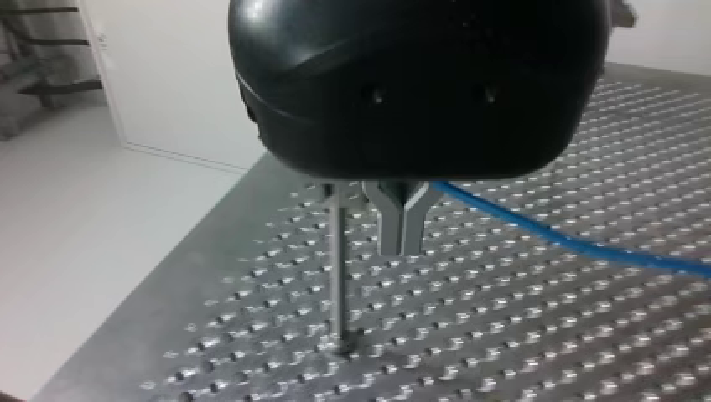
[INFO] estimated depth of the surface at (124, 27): 142.4 centimetres
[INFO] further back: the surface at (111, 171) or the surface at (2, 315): the surface at (111, 171)
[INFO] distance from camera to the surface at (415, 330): 29.7 centimetres
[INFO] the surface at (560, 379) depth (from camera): 27.3 centimetres
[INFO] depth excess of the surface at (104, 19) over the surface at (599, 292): 110.3 centimetres
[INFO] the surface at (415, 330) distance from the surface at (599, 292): 12.5 centimetres
